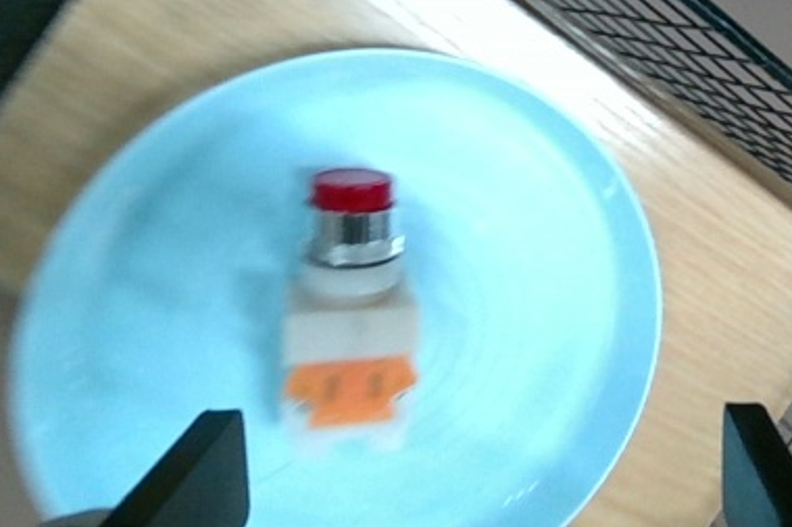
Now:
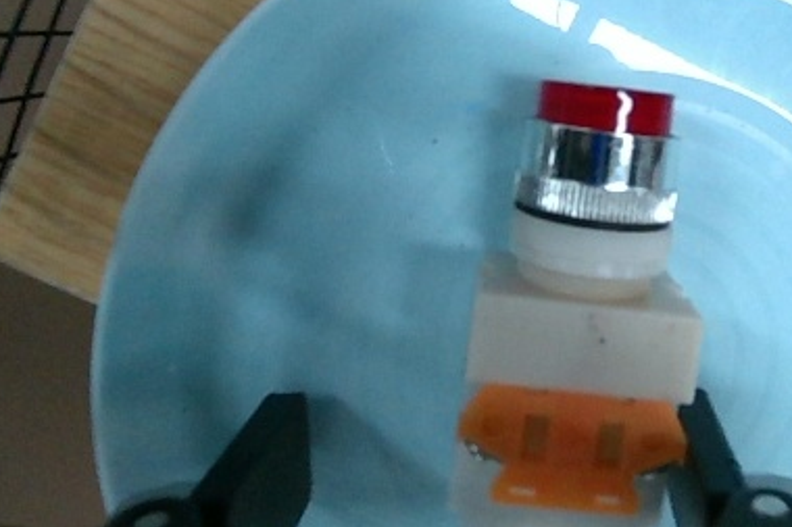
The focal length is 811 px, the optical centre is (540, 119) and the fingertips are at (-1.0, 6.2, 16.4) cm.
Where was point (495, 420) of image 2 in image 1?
[307, 383]
